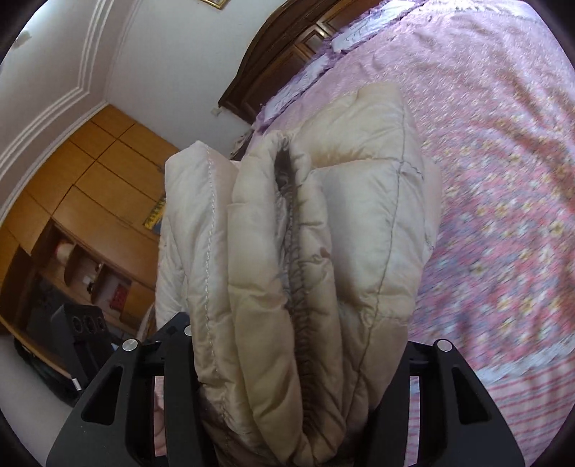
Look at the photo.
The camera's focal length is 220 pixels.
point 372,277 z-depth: 6.6 centimetres
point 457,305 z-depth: 11.4 centimetres
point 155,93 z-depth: 173.4 centimetres
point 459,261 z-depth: 12.8 centimetres
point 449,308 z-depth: 11.8 centimetres
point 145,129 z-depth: 208.6 centimetres
